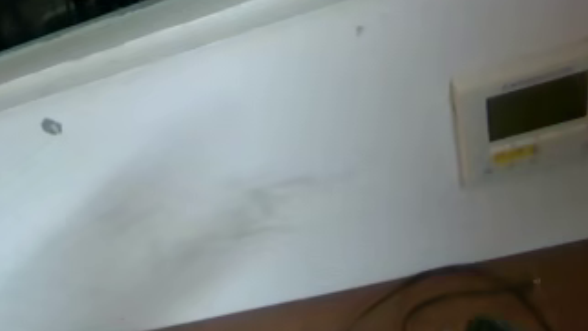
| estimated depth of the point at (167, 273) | 66.5 cm. |
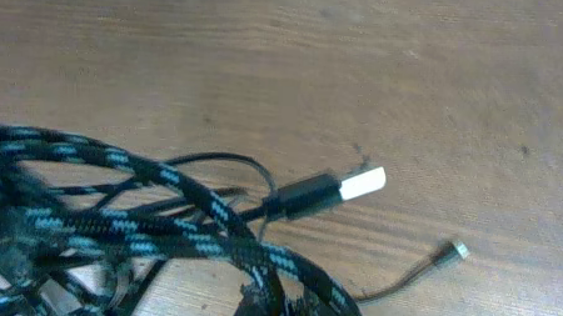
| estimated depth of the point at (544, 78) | 31.9 cm. |
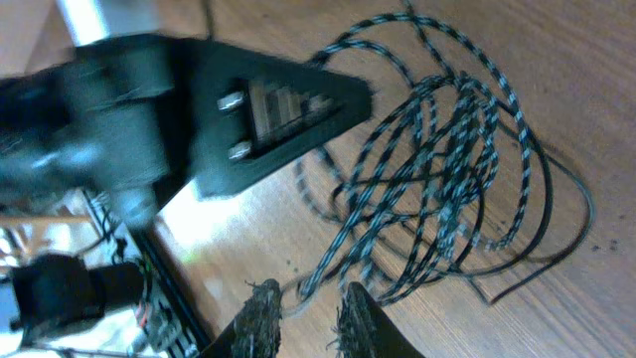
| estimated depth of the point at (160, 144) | 12.0 cm. |
